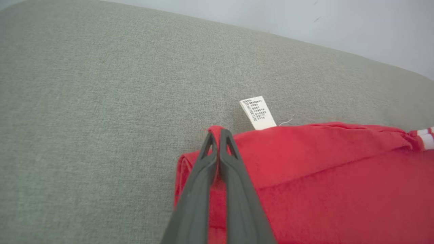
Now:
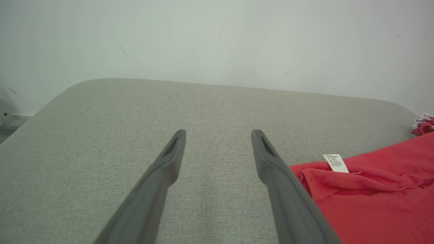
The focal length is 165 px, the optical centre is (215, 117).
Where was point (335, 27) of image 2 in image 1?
out of view
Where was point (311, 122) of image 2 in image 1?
[354, 101]
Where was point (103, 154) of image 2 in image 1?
[34, 142]
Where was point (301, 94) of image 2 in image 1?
[337, 53]
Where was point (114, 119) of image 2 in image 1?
[58, 72]
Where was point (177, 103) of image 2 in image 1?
[166, 50]
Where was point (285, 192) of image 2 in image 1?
on the gripper
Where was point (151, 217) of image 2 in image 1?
on the gripper
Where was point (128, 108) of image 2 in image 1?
[83, 52]
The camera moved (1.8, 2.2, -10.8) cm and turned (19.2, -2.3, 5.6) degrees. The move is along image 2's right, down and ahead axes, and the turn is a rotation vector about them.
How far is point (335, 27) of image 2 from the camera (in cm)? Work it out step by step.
Match in image 1: out of view, so can't triangulate
Estimated depth ≈ 52.1 cm
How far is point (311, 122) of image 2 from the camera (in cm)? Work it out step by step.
Match in image 1: (354, 101)
Lens distortion: too large to triangulate
Estimated depth ≈ 33.0 cm
